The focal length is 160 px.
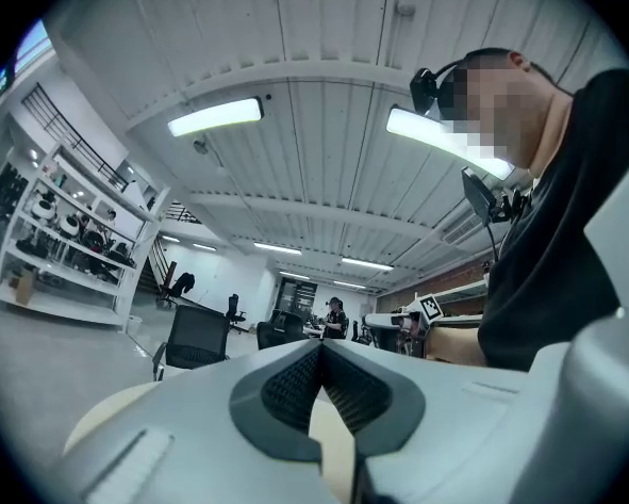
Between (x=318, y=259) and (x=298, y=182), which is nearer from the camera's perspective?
(x=298, y=182)

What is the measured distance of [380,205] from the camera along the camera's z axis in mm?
2273

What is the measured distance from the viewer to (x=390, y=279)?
4762 mm

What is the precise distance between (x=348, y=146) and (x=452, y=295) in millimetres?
2782

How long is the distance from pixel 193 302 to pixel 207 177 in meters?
4.140

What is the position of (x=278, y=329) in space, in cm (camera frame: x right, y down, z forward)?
(-31.9, 67.6, 129.4)

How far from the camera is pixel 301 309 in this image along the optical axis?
4821 millimetres

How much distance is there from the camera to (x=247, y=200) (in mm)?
2768

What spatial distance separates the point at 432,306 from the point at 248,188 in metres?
2.939

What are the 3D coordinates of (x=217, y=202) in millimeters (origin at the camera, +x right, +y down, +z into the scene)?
(-1923, -983, 2870)

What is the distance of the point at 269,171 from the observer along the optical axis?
2135 mm

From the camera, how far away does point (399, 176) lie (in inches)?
67.50

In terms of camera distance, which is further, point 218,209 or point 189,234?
point 189,234

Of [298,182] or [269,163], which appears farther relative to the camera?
[298,182]

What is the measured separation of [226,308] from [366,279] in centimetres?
446.4

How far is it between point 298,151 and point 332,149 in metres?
0.413

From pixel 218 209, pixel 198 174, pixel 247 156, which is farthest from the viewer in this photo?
pixel 218 209

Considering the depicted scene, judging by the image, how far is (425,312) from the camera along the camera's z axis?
12.16 inches

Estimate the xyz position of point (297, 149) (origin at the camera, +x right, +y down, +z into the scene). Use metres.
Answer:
(-0.207, -1.221, 1.736)

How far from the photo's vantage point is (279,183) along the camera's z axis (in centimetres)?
235.0

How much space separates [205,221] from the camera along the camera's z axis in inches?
140.99

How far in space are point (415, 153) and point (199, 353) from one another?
2.768m

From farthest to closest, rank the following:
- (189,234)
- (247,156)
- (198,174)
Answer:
(189,234) > (198,174) > (247,156)
